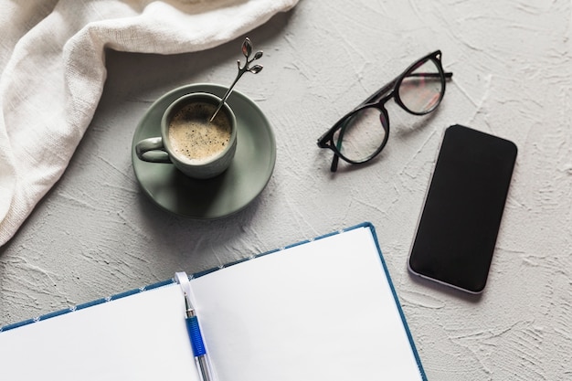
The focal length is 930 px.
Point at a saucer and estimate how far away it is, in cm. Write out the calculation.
Position in the image: (227, 182)
Opposite edges: (141, 185), (274, 140)
Size in pixels = √((274 − 141)² + (185 − 140)²) = 140 px
Actual size ≈ 12.4 cm
Depth = focal length × actual size ÷ size in pixels = 930 × 12.4 ÷ 140 = 82.4 cm
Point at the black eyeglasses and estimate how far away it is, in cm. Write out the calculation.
Position in the image: (375, 114)
Opposite edges: (330, 168), (442, 67)
Size in pixels = √((442 − 330)² + (168 − 67)²) = 151 px
Actual size ≈ 14.1 cm
Depth = focal length × actual size ÷ size in pixels = 930 × 14.1 ÷ 151 = 86.8 cm
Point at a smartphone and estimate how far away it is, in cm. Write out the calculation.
Position in the image: (463, 208)
Opposite edges: (445, 283), (481, 133)
Size in pixels = √((481 − 445)² + (283 − 133)²) = 154 px
Actual size ≈ 14.1 cm
Depth = focal length × actual size ÷ size in pixels = 930 × 14.1 ÷ 154 = 85.1 cm
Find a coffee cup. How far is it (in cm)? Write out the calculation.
Position in the image: (194, 137)
Opposite edges: (137, 155), (236, 122)
Size in pixels = √((236 − 137)² + (155 − 122)²) = 104 px
Actual size ≈ 8.7 cm
Depth = focal length × actual size ÷ size in pixels = 930 × 8.7 ÷ 104 = 77.8 cm
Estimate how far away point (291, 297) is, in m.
0.804
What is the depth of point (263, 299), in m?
0.800
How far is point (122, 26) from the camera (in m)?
0.833
